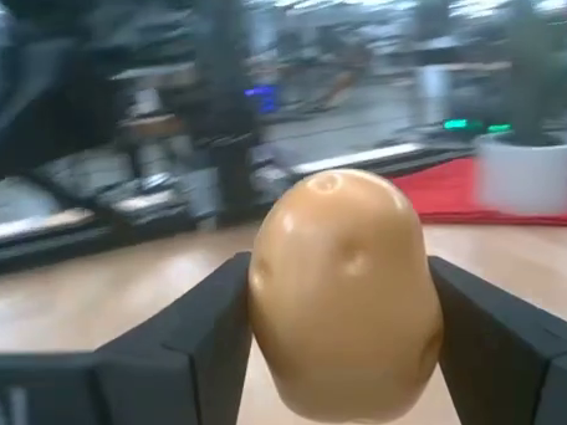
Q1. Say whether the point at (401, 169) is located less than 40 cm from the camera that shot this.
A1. No

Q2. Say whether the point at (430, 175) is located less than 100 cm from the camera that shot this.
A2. Yes

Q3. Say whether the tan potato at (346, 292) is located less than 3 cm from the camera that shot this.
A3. No

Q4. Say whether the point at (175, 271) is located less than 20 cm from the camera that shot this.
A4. No

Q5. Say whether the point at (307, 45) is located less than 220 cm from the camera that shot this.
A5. No

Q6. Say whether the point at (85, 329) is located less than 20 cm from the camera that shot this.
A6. No

